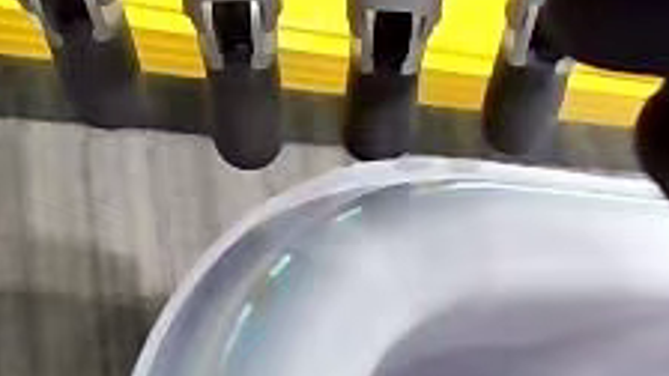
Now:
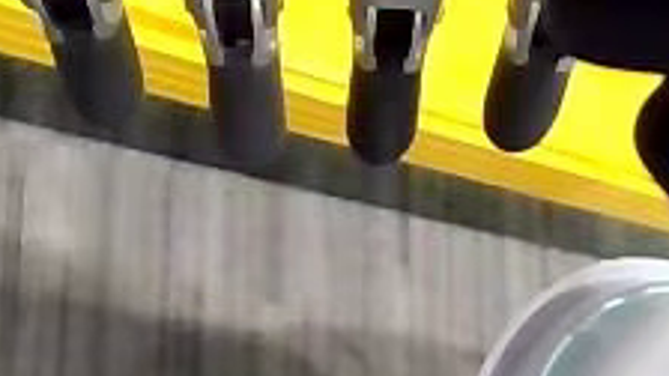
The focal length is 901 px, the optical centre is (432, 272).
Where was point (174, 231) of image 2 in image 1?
[101, 205]
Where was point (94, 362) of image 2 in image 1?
[31, 353]
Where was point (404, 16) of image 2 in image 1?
on the gripper
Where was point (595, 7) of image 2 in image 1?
on the gripper
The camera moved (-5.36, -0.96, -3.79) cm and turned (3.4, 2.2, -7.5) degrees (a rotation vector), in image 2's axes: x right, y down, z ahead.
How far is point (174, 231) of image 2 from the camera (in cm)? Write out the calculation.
Same point in image 1: (101, 205)
Lens distortion: small
Without the rotation = (101, 205) rotated by (-3.4, -2.2, 7.5) degrees = (71, 213)
Disparity in x = 71 - 174 = -103 px
Pixels from centre = 71 - 432 = -361 px
Depth = (focal length * move right - pixels from centre * move ahead) / disparity = (901 * (-5.36) - (-361) * (-3.79)) / (-103) = (-4829.36 - 1368.19) / (-103) = -6197.55 / (-103) = 60.2 cm
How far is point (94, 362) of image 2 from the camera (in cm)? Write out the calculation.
Same point in image 1: (31, 353)
Lens distortion: small
Without the rotation = (31, 353) rotated by (-3.4, -2.2, 7.5) degrees = (-24, 352)
Disparity in x = -24 - 94 = -118 px
Pixels from centre = -24 - 432 = -456 px
Depth = (focal length * move right - pixels from centre * move ahead) / disparity = (901 * (-5.36) - (-456) * (-3.79)) / (-118) = (-4829.36 - 1728.24) / (-118) = -6557.6 / (-118) = 55.6 cm
